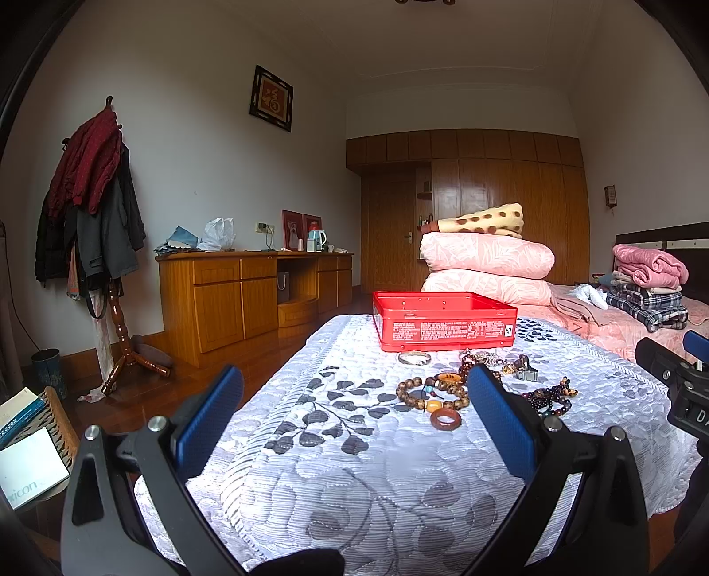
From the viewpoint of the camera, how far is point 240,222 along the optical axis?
7.348 ft

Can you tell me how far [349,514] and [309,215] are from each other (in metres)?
3.317

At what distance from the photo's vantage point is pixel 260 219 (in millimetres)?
2467

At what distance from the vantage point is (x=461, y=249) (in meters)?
1.165

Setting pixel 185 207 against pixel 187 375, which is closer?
pixel 187 375

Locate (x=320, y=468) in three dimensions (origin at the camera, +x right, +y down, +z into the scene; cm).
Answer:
(-2.6, 12.7, 16.4)

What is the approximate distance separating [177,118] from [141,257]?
1.090 meters

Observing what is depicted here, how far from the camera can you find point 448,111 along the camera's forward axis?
326.7cm

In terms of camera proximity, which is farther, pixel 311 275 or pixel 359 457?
pixel 311 275

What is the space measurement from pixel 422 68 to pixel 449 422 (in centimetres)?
443.0

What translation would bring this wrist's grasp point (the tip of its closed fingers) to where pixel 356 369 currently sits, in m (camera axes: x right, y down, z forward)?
(0.000, 0.069, 0.224)

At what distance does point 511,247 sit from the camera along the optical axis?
1084 mm

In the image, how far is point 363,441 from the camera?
0.659ft

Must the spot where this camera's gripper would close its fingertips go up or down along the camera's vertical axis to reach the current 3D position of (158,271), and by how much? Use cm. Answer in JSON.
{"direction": "up", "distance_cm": 17.5}

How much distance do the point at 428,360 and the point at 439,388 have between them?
3.63 inches

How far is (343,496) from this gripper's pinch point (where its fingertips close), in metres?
0.097

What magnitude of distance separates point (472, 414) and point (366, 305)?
3324mm

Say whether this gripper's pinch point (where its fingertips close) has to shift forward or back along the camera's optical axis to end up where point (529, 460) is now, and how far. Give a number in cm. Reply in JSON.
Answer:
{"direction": "back", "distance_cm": 7.7}

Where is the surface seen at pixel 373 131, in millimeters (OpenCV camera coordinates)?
(272, -2527, 3776)

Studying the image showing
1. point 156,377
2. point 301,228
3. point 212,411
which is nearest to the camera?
point 212,411

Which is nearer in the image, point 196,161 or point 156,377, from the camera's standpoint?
point 156,377

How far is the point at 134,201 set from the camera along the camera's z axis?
1.160 metres

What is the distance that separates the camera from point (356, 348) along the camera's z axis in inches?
17.14

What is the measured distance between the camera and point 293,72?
2.539 metres

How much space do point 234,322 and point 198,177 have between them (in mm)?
1174

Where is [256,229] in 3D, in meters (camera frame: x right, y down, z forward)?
(-0.950, -0.593, 2.434)

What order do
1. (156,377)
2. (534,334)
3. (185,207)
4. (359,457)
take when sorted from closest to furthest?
(359,457) < (534,334) < (156,377) < (185,207)
